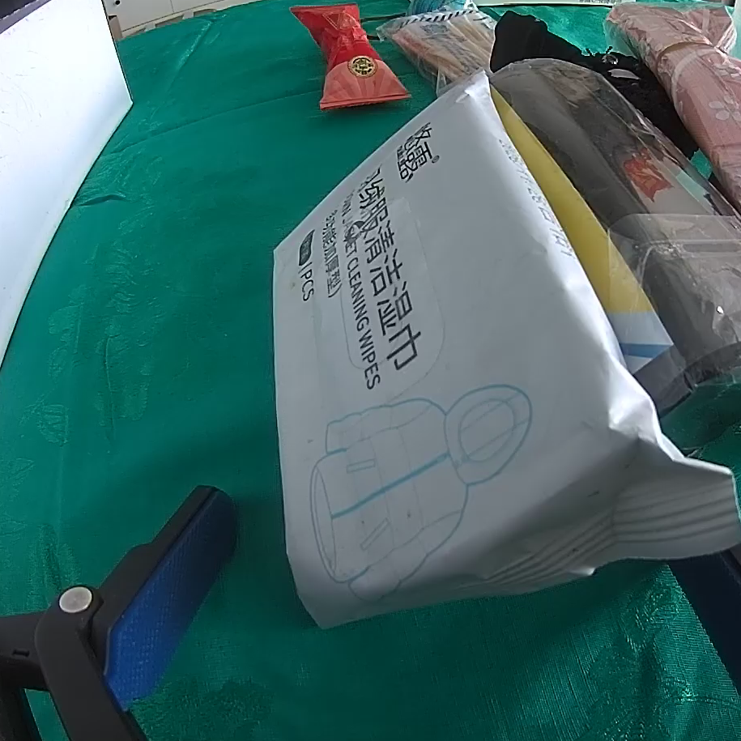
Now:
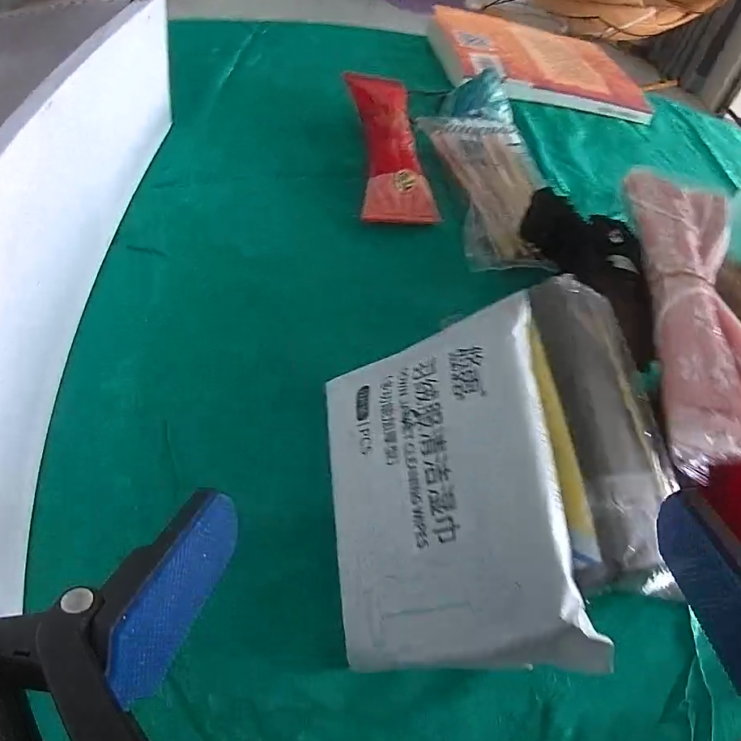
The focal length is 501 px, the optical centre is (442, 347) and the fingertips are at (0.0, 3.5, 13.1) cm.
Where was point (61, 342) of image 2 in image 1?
[10, 297]
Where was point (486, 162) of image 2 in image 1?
[450, 36]
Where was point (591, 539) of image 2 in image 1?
[646, 316]
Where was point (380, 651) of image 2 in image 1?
[333, 577]
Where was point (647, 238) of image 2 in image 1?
[640, 39]
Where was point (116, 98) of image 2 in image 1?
[56, 70]
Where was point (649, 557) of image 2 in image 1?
out of view
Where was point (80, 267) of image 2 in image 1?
[30, 224]
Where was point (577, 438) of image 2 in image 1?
[586, 186]
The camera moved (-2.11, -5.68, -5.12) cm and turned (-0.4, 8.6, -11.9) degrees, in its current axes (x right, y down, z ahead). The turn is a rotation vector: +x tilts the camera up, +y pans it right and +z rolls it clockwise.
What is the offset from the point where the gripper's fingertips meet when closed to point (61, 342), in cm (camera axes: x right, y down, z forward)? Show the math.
Match in image 1: (10, 297)
Lens distortion: too large to triangulate
Depth by eye ~ 16.7 cm
Right of the camera ~ -16.2 cm
Down from the camera ~ -0.2 cm
Offset = (right, down, depth) - fingertips = (-16.2, -0.2, 16.7) - (0.0, 3.5, 13.1) = (-16.2, -3.7, 3.6) cm
Is that point where the fingertips would close? no
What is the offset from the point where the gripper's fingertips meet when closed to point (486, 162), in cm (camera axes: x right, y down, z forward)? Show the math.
Match in image 1: (450, 36)
Lens distortion: too large to triangulate
Depth by eye ~ 28.5 cm
Right of the camera ~ 2.6 cm
Down from the camera ~ -11.1 cm
Offset = (right, down, depth) - fingertips = (2.6, -11.1, 28.5) - (0.0, 3.5, 13.1) = (2.6, -14.6, 15.4) cm
Is that point where the fingertips would close? no
